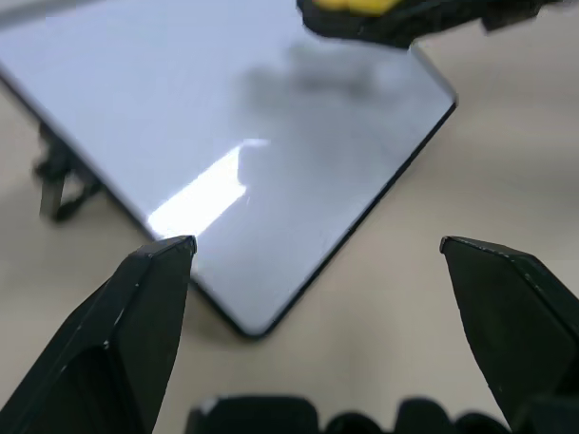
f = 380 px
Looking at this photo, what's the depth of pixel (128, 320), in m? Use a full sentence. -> Along the camera's viewing axis, pixel (128, 320) is 0.063 m out.
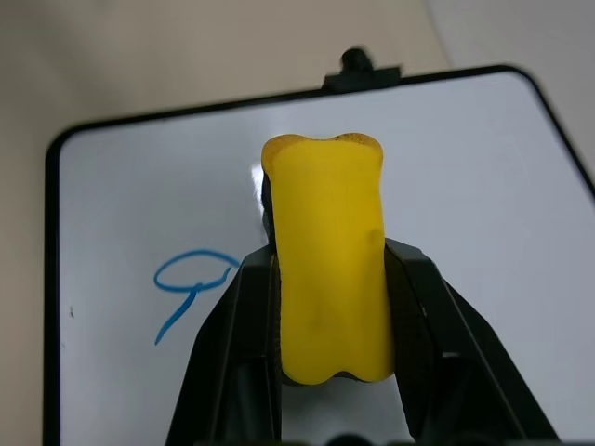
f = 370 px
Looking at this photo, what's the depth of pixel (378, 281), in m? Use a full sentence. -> Along the camera's viewing axis, pixel (378, 281) is 0.087 m out.
